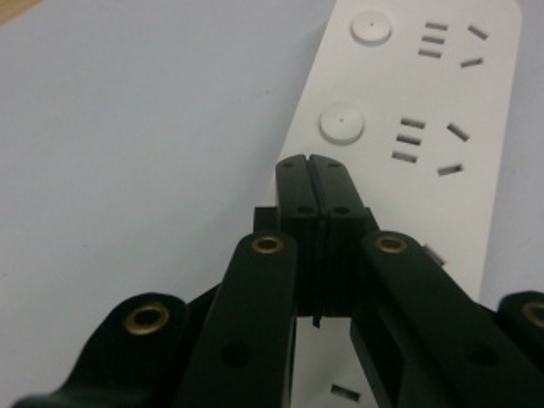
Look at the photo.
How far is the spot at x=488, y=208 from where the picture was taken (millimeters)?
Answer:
approx. 109 millimeters
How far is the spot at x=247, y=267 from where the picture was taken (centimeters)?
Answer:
approx. 6.9 centimeters
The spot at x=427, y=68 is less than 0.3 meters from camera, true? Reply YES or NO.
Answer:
YES
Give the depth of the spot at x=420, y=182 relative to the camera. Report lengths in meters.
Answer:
approx. 0.114 meters
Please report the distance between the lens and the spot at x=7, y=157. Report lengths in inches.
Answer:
approx. 6.9 inches
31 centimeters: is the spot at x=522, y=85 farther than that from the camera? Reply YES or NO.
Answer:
NO
